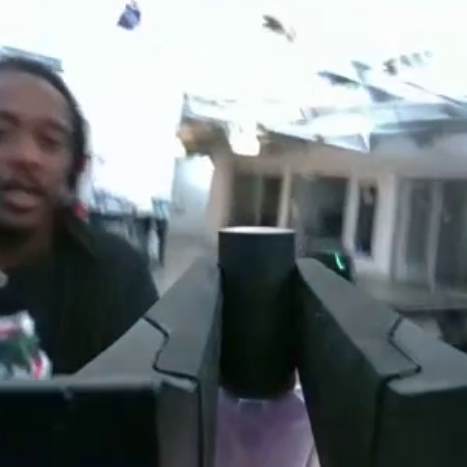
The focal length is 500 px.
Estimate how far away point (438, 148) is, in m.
4.51
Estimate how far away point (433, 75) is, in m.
4.14
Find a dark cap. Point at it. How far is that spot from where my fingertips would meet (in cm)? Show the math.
Where the fingertips would meet: at (248, 277), depth ≈ 10.9 cm
Dark cap: at (255, 314), depth ≈ 9.6 cm
Forward = object depth − fingertip depth = 9.6 − 10.9 = -1.3 cm
Right of the fingertips ≈ 0.0 cm
Down from the fingertips ≈ 0.5 cm
Straight-line distance = √(forward² + right² + down²) = √((-1.3)² + 0.0² + 0.5²) = 1.4 cm
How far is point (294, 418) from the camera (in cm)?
9.6
